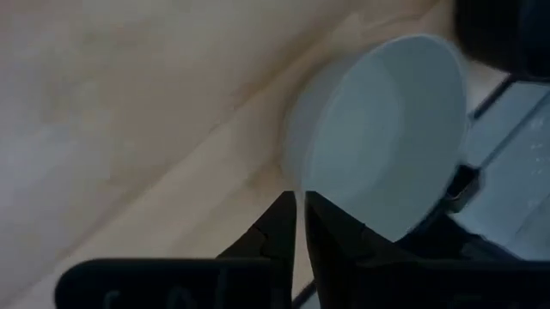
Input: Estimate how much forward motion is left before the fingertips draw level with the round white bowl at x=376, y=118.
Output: Still 15.4 cm.
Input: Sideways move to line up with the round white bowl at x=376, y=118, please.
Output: 8.1 cm to the right or so.
